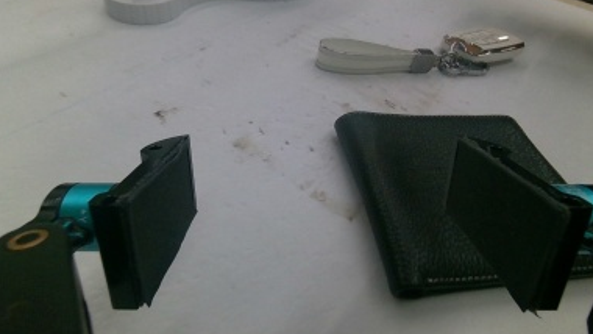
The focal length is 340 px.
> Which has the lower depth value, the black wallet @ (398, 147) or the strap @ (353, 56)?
In the comparison between the black wallet @ (398, 147) and the strap @ (353, 56), the closer to the camera is the black wallet.
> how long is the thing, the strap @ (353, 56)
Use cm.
The object referred to as the strap @ (353, 56) is roughly 8.8 cm long.
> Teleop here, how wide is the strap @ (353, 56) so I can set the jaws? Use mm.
The strap @ (353, 56) is roughly 20 mm across.
